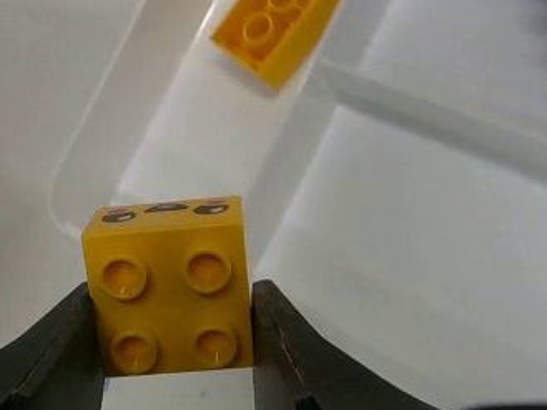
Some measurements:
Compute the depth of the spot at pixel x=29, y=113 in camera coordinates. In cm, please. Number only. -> 34.3
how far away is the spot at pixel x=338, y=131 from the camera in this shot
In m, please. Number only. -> 0.266
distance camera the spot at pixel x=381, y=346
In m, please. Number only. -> 0.246
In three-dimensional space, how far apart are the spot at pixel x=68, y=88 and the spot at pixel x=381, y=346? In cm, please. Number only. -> 20.5
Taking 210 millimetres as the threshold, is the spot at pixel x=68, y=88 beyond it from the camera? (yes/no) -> yes
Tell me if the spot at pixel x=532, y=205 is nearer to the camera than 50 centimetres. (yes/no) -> yes
